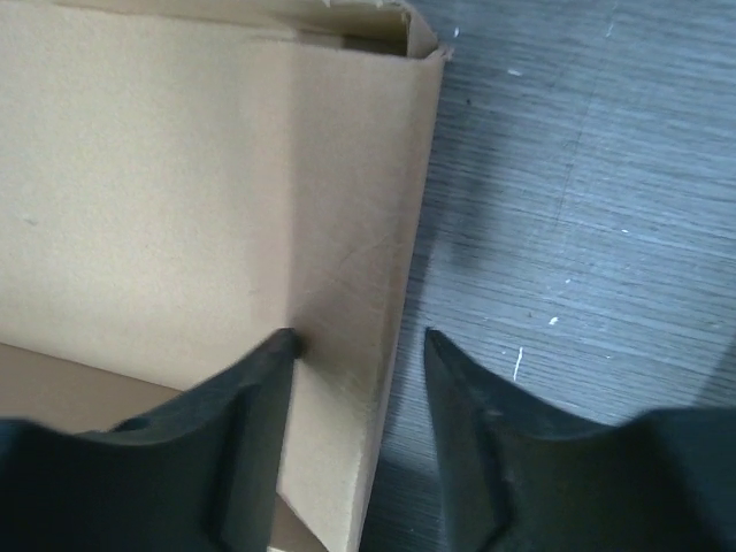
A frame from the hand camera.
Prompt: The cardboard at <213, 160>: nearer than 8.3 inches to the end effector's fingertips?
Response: yes

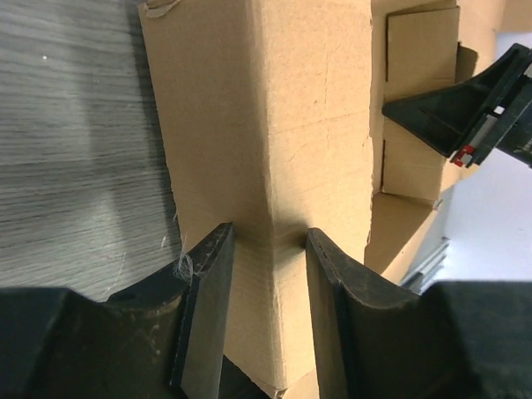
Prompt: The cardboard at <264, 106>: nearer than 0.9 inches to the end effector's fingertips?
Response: no

